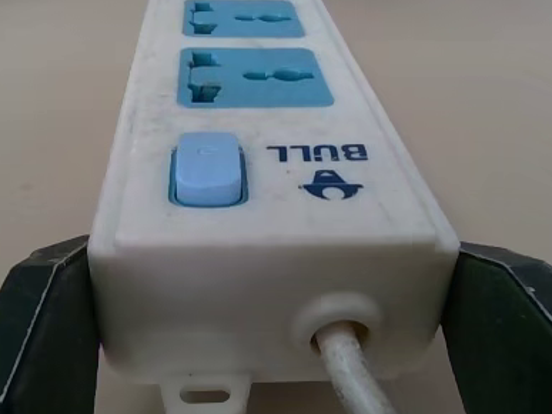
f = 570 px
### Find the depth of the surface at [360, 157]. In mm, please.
100 millimetres, roughly.

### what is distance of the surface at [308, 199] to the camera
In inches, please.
Maybe 3.6 inches.

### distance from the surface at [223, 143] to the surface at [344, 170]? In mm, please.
Roughly 21 millimetres in a straight line.

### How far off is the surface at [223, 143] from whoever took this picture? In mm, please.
The surface at [223, 143] sits about 96 millimetres away.

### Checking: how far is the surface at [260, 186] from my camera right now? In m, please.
Estimated at 0.092 metres.

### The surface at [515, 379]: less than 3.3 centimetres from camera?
no

